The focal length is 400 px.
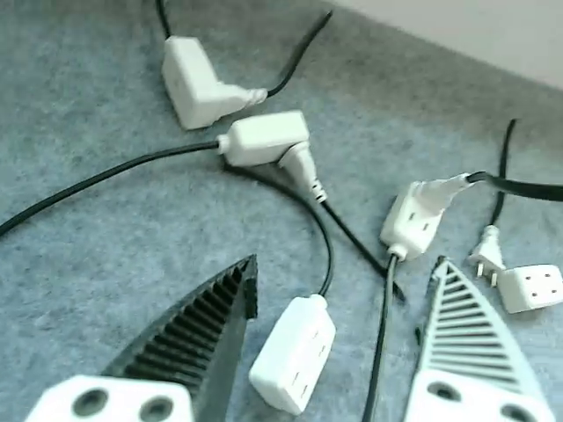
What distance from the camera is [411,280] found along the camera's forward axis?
0.265 metres

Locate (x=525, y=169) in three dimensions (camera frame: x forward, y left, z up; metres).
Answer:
(0.369, -0.226, 0.039)

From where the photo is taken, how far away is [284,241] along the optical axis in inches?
9.51

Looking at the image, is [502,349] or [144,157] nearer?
[502,349]

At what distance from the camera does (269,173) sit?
26.0cm

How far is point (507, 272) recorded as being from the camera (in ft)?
0.938

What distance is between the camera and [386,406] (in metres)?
0.220

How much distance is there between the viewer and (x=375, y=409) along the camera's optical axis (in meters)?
0.206

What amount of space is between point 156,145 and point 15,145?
0.231 ft

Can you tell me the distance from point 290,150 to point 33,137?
14.1 cm

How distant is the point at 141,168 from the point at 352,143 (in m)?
0.154

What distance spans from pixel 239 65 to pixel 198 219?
5.03 inches

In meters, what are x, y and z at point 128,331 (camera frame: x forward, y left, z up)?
(0.190, 0.072, -0.057)

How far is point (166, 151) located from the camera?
221 millimetres

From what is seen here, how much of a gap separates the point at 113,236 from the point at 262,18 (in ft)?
0.700

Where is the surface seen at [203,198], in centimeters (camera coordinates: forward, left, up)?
(23.4, 4.5, 0.8)

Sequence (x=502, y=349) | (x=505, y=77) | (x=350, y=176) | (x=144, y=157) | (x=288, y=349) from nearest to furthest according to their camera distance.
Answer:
(x=502, y=349) < (x=288, y=349) < (x=144, y=157) < (x=350, y=176) < (x=505, y=77)

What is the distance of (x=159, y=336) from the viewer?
0.090 meters

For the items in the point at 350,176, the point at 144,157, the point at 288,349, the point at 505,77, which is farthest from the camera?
the point at 505,77

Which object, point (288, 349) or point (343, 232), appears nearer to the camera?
point (288, 349)

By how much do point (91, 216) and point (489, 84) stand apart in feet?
1.285

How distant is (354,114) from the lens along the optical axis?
12.34 inches

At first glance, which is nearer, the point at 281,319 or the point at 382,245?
the point at 281,319
